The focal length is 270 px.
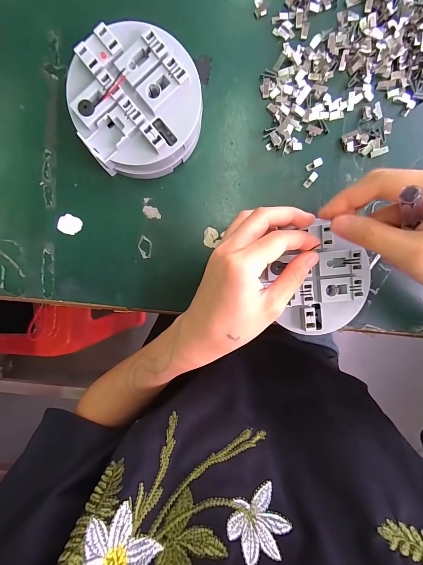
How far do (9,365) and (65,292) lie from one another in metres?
1.04

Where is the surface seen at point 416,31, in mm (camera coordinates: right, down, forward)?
(178, -217, 233)

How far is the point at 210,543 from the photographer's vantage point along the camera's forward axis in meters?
0.15

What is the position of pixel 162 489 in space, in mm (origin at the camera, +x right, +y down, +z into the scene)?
(-33, 139, 181)

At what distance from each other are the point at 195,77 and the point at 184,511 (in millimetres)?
309

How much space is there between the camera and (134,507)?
0.17m

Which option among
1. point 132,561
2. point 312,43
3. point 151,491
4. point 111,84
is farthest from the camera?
point 312,43

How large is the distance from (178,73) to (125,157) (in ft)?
0.24

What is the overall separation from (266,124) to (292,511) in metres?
0.30

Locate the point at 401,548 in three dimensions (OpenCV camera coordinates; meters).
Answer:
(0.115, 0.161, 0.163)

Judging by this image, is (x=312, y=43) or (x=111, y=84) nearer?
(x=111, y=84)

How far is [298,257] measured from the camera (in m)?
0.21

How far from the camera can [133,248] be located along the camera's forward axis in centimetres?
24.8

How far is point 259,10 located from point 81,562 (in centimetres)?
41.3

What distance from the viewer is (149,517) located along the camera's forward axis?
167 millimetres

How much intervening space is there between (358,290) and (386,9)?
249mm

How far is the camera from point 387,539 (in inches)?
6.47

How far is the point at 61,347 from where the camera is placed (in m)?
0.56

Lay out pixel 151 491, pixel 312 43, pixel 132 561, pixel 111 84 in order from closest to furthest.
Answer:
pixel 132 561 < pixel 151 491 < pixel 111 84 < pixel 312 43

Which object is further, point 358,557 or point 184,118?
point 184,118

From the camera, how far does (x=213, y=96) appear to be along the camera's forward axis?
24.4 centimetres

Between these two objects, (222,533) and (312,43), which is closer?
(222,533)

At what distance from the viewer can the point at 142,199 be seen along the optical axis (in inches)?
9.74
